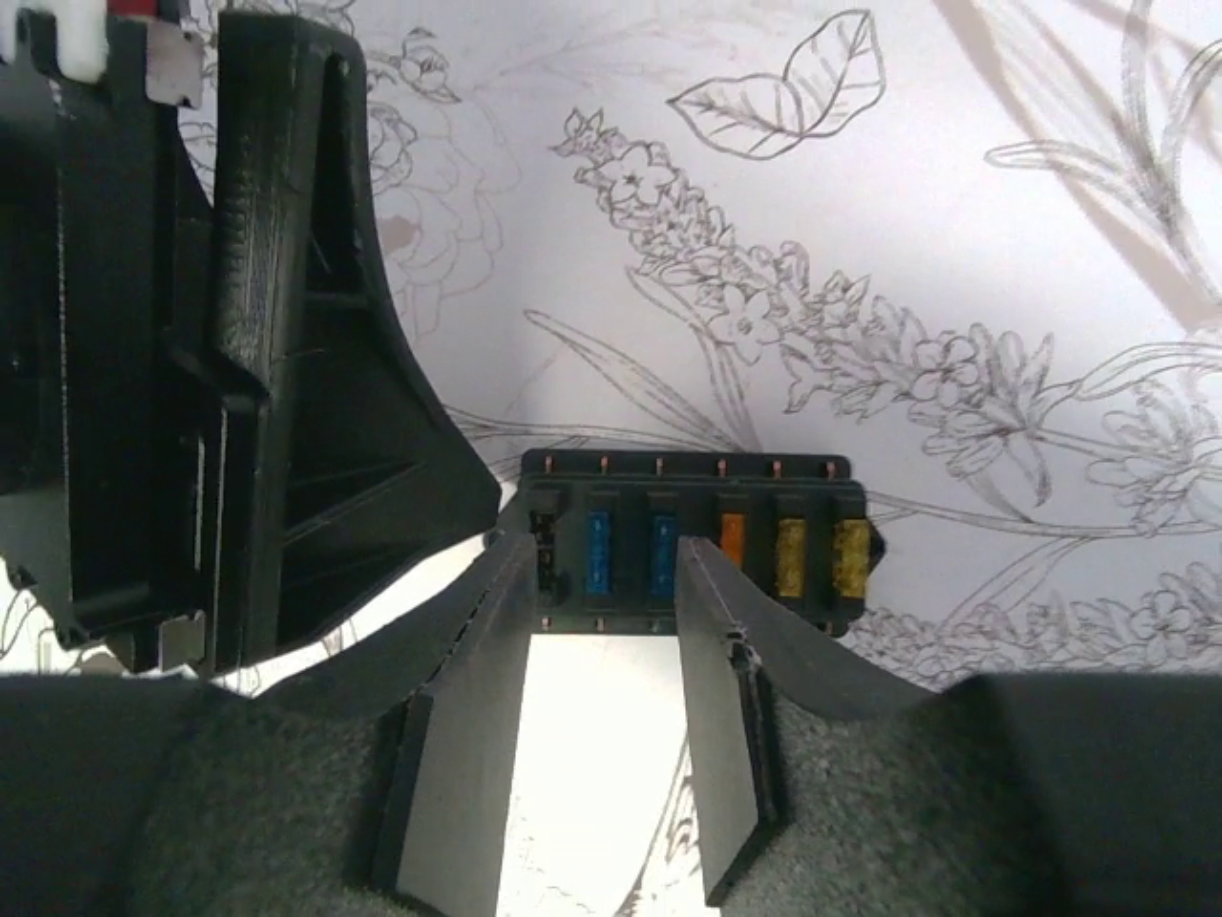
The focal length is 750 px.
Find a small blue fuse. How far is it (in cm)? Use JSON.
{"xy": [663, 545], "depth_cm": 19.1}
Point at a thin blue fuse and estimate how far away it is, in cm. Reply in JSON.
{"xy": [600, 520], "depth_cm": 19.2}
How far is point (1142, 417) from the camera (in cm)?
22.4
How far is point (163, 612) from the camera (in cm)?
11.4
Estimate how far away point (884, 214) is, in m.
0.22
